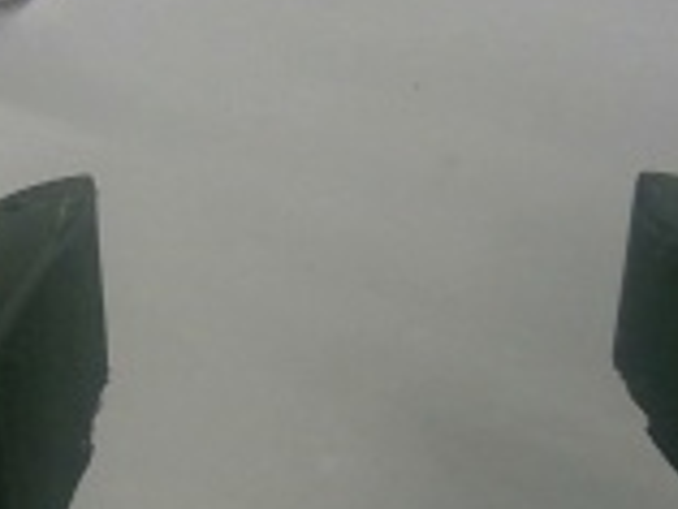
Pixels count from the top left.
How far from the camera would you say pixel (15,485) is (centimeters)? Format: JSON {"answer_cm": 7.4}
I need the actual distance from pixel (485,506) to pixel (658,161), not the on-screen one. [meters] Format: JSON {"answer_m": 0.068}
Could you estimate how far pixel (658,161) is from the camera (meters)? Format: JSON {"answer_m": 0.164}
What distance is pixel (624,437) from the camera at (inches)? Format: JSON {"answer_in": 5.5}
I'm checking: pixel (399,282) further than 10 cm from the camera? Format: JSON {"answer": true}
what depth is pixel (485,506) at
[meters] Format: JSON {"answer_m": 0.136}
